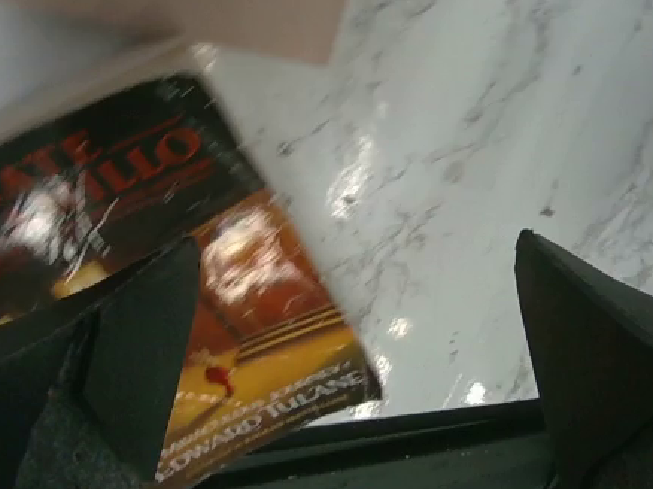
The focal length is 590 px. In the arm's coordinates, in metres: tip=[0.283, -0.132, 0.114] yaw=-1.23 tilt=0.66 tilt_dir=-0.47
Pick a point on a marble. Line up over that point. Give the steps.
Marble: at (613, 97)
Where the gripper would land: (255, 153)
Gap right in the image ≈ 0.220 m
Gap up in the image ≈ -0.021 m (measured parallel to the ground, though from here the point appears above the landing spot)
Image right, in the arm's axes = (cos(yaw), sin(yaw)) = (cos(-1.23), sin(-1.23)) = (0.334, -0.942)
Image up, in the arm's axes = (-sin(yaw), cos(yaw)) = (0.942, 0.334)
Move = gap right · image right + gap up · image up = 0.220 · (0.334, -0.942) + (-0.021) · (0.942, 0.334) = (0.054, -0.214) m
Target = tip + move = (0.283, -0.132) + (0.054, -0.214) = (0.337, -0.346) m
Distance to move = √(0.054² + (-0.214)²) = 0.221 m
Lined up before moving (within 0.02 m)? 0.221 ≥ 0.02, so no
